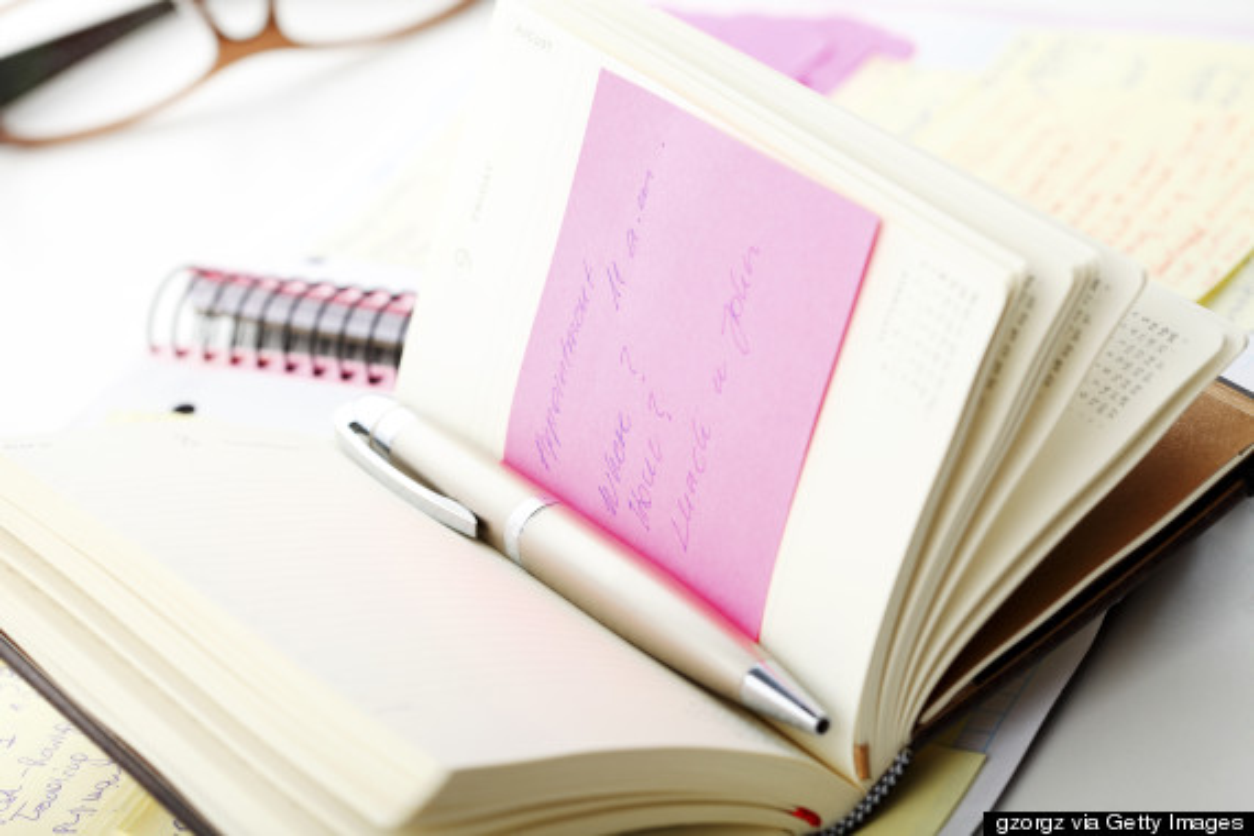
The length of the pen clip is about 4.6 centimeters.
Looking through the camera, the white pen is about 50.1 centimeters away.
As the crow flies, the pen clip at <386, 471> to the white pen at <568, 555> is 6.2 centimeters.
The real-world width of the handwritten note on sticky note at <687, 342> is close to 6.6 centimeters.
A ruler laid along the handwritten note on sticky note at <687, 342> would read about 10.1 centimeters.
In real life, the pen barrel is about 5.8 centimeters long.
